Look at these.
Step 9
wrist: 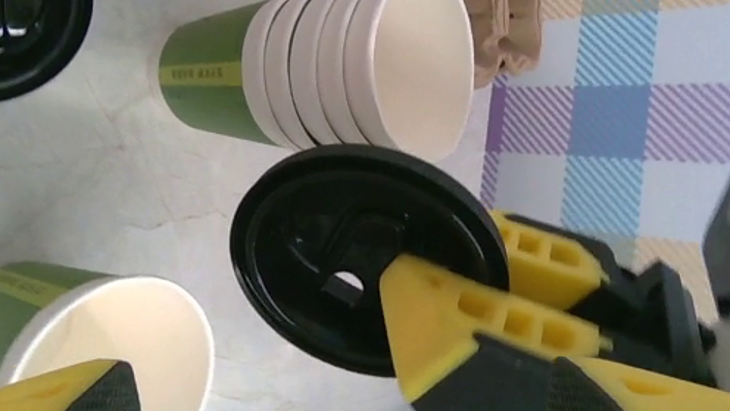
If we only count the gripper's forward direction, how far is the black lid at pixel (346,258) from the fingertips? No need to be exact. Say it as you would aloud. Nine centimetres.
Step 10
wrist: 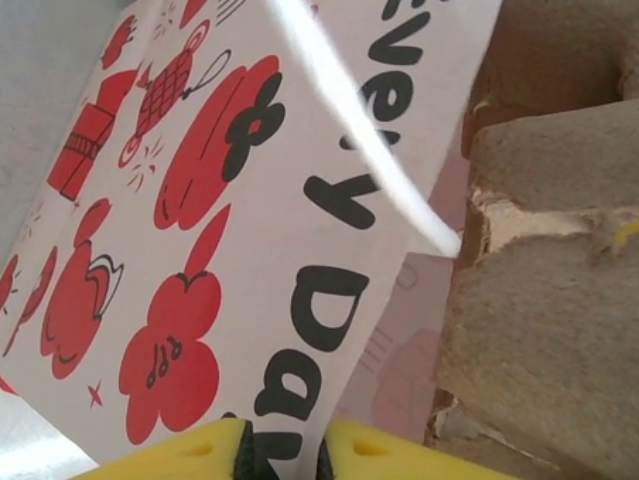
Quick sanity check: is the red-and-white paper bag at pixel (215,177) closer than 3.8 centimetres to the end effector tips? No.
